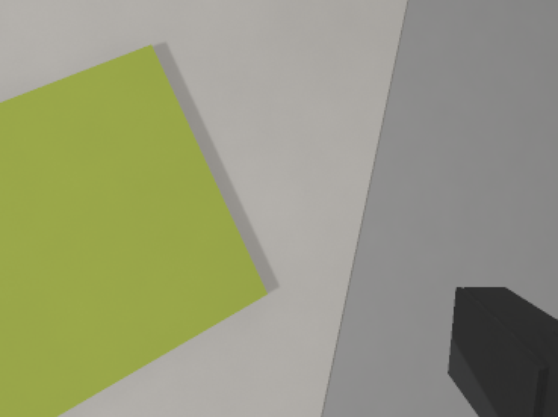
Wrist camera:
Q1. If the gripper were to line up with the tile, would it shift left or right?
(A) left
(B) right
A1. A

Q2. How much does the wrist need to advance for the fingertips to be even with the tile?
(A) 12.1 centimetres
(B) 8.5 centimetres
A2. B

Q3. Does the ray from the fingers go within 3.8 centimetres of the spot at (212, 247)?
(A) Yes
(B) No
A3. A

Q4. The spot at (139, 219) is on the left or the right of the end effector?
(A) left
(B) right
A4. A

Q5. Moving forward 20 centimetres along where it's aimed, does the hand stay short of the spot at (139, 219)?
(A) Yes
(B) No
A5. B

